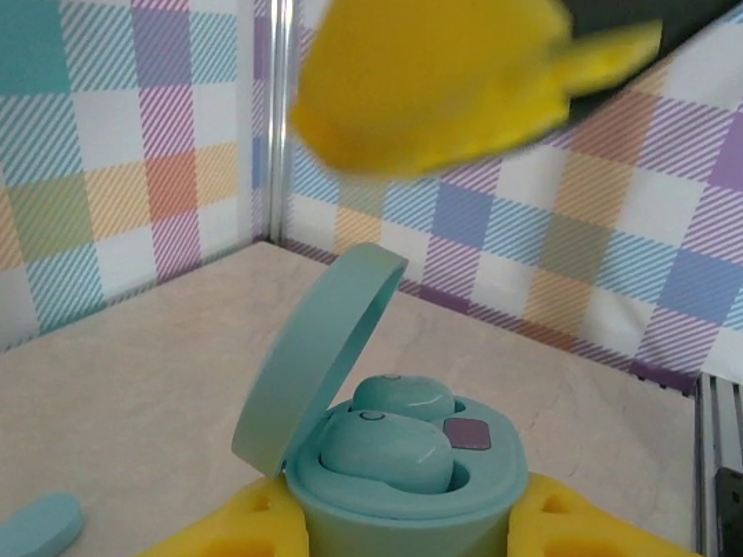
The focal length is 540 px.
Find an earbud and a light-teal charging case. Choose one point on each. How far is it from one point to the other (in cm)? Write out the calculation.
Earbud: pixel (400, 451), depth: about 8.0 cm
Light-teal charging case: pixel (388, 545), depth: about 7.2 cm
Difference in the image plane: about 1.1 cm
Depth difference = 8.0 - 7.2 = 0.8 cm
Straight-line distance = sqrt(difference in the image plane^2 + depth difference^2) = sqrt(1.1^2 + 0.8^2) = 1.4 cm
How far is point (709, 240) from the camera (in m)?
0.700
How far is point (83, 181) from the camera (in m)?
0.634
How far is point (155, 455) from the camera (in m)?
0.490
